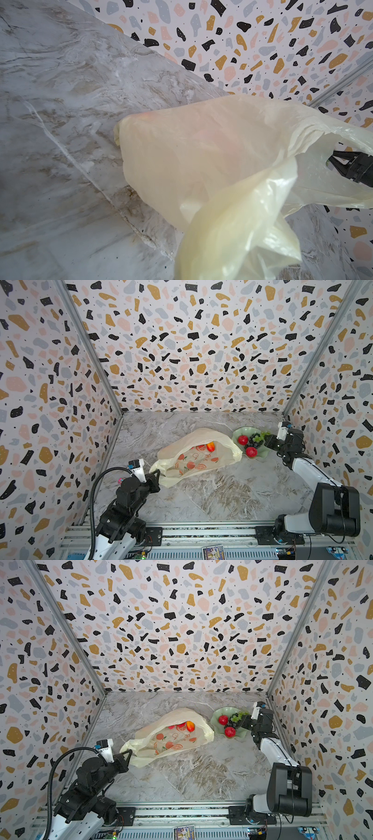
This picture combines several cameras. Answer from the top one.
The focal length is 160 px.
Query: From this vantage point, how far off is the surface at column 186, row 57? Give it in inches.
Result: 23.4 inches
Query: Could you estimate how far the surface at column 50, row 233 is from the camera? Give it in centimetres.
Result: 20.1 centimetres
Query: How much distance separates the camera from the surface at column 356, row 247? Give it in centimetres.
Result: 55.2 centimetres
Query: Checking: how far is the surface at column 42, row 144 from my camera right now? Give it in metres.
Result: 0.246 metres
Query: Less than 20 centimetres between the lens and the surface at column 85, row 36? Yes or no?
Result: no
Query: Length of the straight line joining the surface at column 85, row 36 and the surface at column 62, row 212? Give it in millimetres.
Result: 386 millimetres
